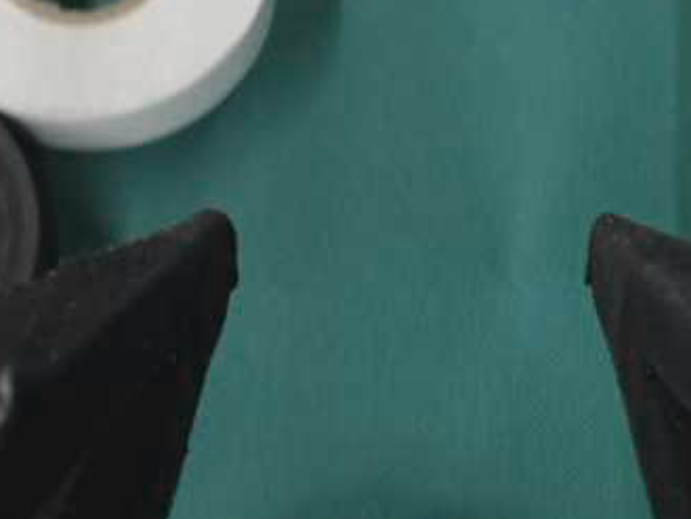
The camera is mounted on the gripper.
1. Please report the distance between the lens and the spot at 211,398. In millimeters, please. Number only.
269
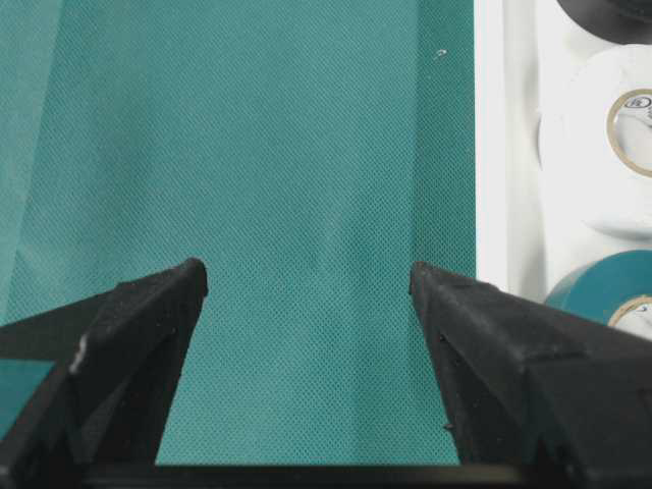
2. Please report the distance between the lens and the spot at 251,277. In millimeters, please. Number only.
247
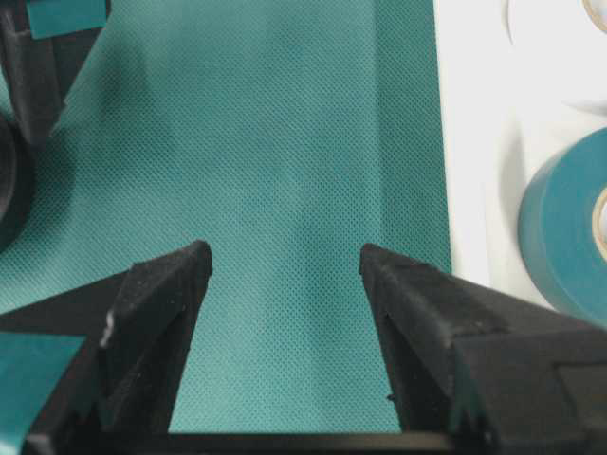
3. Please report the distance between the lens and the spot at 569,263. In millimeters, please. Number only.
201
